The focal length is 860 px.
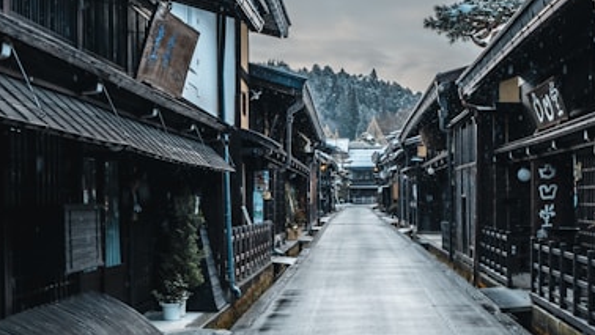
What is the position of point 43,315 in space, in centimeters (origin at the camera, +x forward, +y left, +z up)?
(944, 270, -158)

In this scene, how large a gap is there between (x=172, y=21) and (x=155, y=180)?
4.56m

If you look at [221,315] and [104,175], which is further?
[221,315]

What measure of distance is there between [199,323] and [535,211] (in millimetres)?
8349

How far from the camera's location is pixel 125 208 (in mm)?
14921

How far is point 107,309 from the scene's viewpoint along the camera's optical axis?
1113 cm

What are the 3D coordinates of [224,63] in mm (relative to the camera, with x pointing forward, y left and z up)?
(22114, 1864, 2663)

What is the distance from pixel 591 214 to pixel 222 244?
7.55 metres

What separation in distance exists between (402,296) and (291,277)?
5.62m

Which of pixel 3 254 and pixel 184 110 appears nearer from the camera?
pixel 3 254

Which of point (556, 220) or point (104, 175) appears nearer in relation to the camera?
point (104, 175)

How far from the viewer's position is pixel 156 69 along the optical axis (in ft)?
44.4

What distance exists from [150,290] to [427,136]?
1022 inches

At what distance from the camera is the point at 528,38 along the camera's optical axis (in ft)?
49.6

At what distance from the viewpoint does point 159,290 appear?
16040 mm

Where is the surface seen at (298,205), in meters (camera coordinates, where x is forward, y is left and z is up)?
(51.25, -0.07, -2.24)

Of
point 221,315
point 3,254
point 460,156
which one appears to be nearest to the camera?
point 3,254

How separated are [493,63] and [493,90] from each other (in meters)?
3.78

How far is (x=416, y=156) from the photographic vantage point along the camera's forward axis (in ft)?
156

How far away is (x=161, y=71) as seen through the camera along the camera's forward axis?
1373 centimetres

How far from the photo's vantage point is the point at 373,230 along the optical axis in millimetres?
52522

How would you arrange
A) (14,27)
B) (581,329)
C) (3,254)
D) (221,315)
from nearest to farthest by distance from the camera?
(14,27)
(3,254)
(581,329)
(221,315)

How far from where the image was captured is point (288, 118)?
1166 inches
